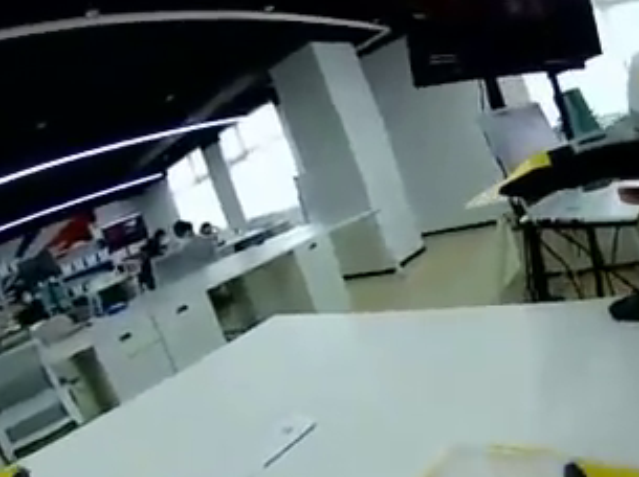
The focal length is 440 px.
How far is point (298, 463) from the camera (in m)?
0.589
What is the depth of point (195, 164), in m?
6.103
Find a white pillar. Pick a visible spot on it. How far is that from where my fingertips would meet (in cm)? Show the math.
Where the fingertips would meet: pixel (287, 439), depth ≈ 12.4 cm
White pillar: pixel (329, 109), depth ≈ 431.8 cm
Ahead = object depth − fingertip depth = 431.8 − 12.4 = 419.4 cm
Right of the fingertips ≈ 35.1 cm
Down from the fingertips ≈ -169.1 cm
Total distance = √(ahead² + right² + down²) = √(419.4² + 35.1² + (-169.1)²) = 453.6 cm
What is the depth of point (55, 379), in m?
2.051
